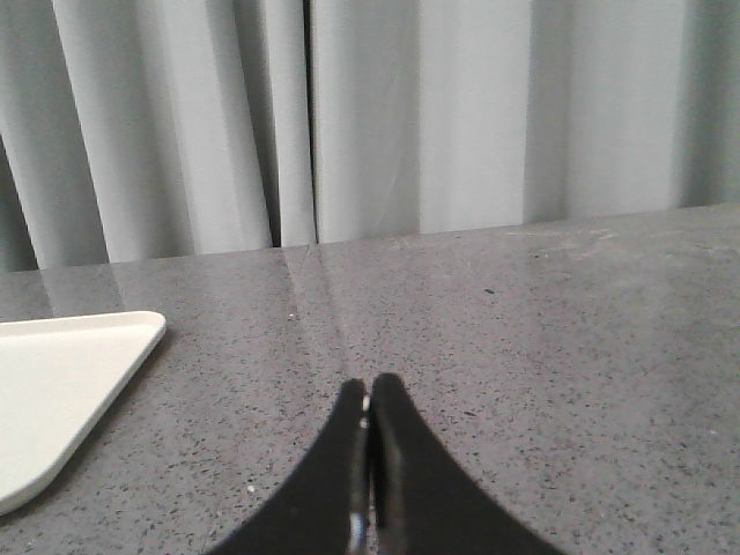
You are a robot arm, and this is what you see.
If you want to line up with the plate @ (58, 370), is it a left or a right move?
left
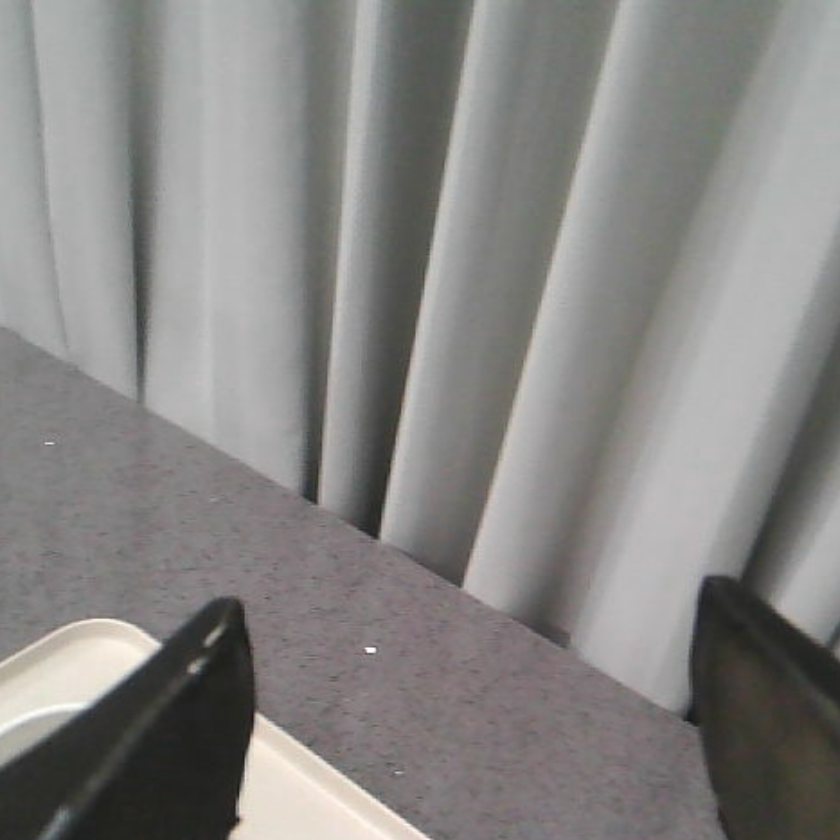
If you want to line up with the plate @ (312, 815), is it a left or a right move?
left
